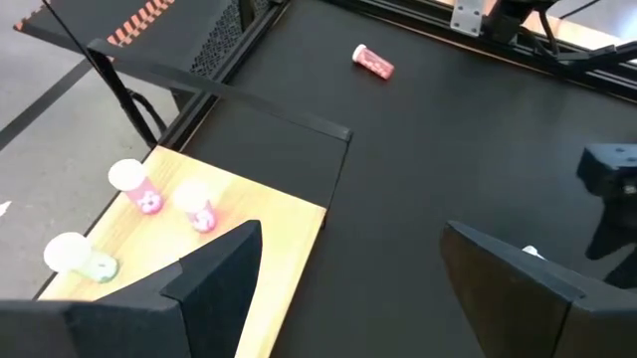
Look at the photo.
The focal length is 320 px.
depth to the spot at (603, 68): 52.4 cm.
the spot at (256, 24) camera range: 50.0 cm.
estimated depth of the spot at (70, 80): 145.3 cm.
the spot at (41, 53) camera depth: 150.5 cm.
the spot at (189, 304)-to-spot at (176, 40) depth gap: 155.3 cm.
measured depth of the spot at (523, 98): 50.6 cm.
